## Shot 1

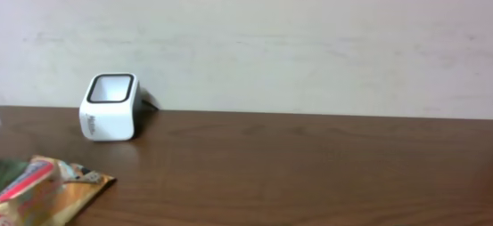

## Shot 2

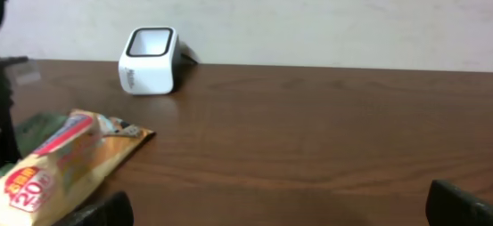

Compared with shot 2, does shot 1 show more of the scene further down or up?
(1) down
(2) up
(2) up
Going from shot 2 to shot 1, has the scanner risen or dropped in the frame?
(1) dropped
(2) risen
(1) dropped
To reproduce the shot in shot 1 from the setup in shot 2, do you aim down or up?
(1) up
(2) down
(1) up
